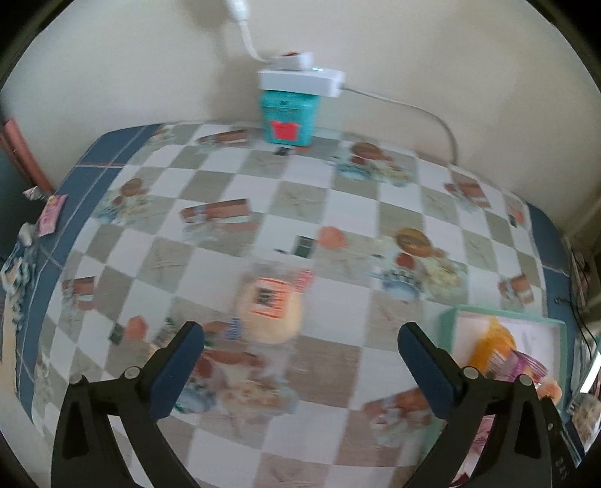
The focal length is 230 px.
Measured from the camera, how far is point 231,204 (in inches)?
10.89

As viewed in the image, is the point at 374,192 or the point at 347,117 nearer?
the point at 374,192

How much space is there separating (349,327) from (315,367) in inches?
1.97

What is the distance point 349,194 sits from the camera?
0.945 ft

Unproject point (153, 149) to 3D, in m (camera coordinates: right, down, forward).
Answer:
(-0.278, -0.209, 0.342)

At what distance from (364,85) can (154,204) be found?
1.186 feet

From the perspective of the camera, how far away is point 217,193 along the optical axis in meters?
0.28

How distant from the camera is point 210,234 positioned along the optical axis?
0.26m

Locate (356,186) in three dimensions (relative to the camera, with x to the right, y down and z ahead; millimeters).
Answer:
(77, -97, 295)

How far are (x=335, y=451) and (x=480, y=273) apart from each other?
27.4 cm

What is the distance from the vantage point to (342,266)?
9.47 inches

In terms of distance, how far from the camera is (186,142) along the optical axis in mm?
346

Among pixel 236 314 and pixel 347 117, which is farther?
pixel 347 117

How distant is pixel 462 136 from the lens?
0.942ft

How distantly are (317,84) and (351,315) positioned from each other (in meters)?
0.28

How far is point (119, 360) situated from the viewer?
18.0 cm

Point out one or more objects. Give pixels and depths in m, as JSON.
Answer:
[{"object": "wrapped bun", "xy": [269, 310], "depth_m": 0.176}, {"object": "checked tablecloth", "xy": [338, 210], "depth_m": 0.275}]

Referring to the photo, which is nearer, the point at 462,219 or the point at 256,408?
the point at 256,408
